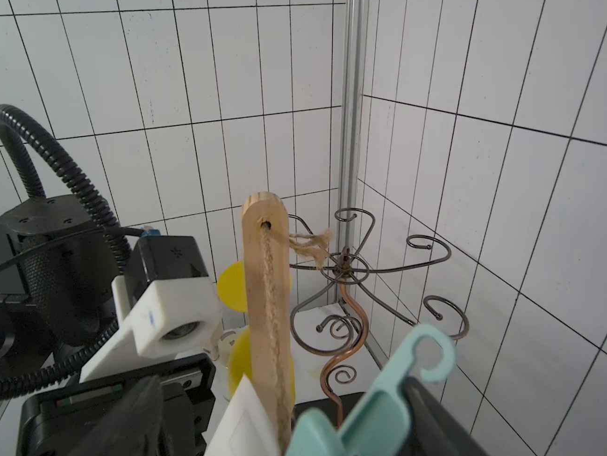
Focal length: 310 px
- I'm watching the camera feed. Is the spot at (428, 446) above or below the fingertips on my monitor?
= below
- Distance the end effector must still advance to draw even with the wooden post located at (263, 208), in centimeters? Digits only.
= 9.9
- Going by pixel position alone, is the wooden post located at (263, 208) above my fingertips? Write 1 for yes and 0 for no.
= 1
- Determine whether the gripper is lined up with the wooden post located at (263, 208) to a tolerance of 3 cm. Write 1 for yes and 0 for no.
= 1
